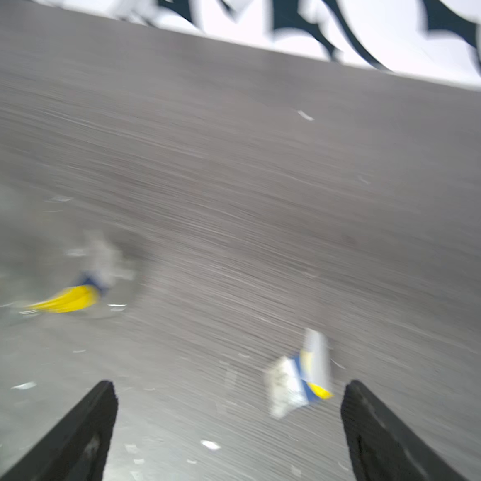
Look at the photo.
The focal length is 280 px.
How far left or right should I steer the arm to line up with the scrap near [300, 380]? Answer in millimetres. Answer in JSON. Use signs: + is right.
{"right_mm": 65}
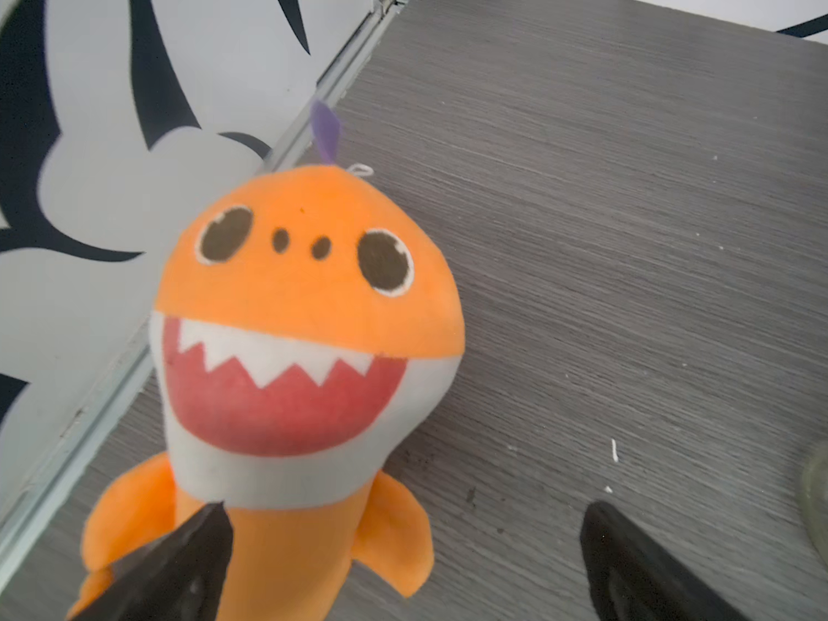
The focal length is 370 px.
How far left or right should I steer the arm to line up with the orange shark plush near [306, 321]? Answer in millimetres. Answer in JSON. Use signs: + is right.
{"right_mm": -28}
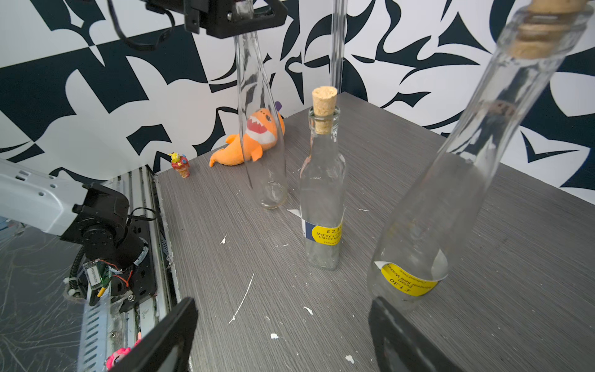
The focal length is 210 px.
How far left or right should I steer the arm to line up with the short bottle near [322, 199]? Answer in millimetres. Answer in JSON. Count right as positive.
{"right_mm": 39}
